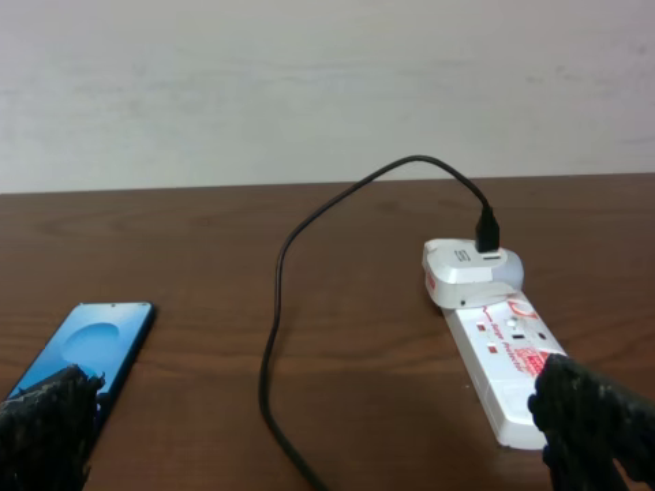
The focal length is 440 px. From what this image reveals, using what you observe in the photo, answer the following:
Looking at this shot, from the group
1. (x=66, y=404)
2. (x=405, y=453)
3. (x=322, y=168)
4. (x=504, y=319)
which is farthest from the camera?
(x=322, y=168)

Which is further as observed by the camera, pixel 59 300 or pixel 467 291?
pixel 59 300

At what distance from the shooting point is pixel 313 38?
1.727 ft

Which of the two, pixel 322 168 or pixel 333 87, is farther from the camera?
pixel 322 168

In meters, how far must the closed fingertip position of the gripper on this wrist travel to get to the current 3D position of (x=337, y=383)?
0.229

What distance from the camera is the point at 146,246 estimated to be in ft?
1.575

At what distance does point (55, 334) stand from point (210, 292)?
13.3cm

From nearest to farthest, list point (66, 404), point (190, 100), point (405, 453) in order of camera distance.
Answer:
1. point (66, 404)
2. point (405, 453)
3. point (190, 100)

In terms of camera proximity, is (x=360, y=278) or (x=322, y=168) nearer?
(x=360, y=278)

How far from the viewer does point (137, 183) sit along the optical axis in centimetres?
61.1

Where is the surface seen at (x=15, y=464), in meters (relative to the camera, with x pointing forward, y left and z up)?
(0.067, 0.049, -0.035)

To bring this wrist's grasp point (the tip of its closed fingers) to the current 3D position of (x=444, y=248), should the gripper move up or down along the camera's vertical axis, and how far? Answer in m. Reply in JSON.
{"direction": "up", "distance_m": 0.032}

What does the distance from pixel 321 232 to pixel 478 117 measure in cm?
26.7

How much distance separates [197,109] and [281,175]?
0.140 m

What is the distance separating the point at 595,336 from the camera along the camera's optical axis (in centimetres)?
35.4

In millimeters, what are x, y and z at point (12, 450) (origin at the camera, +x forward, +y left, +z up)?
(67, 50, -32)

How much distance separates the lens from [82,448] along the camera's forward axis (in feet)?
0.284

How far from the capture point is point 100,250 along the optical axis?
0.473 meters

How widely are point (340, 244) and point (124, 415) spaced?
0.865 feet

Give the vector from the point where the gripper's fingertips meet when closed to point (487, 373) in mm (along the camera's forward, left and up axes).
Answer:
(197, -109, -48)

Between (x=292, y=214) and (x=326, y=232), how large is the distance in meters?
0.060

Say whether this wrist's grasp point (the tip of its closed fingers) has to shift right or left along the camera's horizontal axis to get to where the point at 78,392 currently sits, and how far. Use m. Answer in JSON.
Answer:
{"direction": "left", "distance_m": 0.045}

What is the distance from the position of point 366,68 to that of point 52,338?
17.60 inches

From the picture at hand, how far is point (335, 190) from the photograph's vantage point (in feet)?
1.958

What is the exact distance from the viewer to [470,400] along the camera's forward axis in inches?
11.88

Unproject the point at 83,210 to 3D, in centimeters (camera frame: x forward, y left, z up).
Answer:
(55.6, 31.7, 4.5)

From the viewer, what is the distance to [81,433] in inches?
3.42
